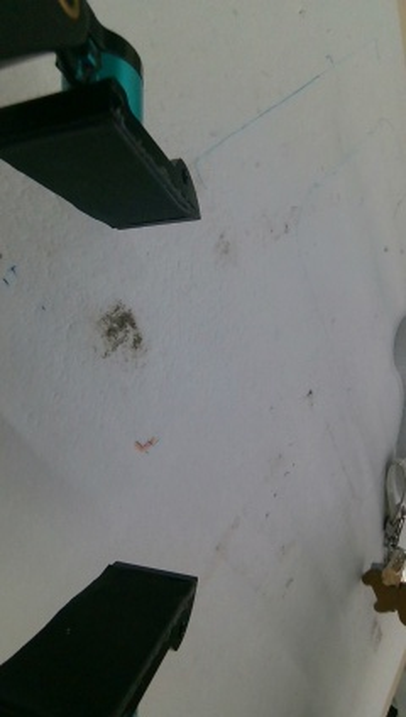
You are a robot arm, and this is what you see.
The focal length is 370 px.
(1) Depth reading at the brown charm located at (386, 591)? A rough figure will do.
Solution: About 35 cm.
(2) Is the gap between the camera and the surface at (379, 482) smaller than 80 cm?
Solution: Yep.
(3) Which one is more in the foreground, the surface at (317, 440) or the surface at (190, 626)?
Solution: The surface at (190, 626).
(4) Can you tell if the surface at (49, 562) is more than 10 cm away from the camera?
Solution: Yep.
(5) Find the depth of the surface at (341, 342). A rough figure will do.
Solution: About 29 cm.
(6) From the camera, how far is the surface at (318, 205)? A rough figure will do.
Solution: About 25 cm.
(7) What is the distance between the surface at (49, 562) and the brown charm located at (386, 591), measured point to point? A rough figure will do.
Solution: About 34 cm.
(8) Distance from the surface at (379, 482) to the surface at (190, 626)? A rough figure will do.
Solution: About 25 cm.
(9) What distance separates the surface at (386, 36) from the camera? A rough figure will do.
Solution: About 28 cm.
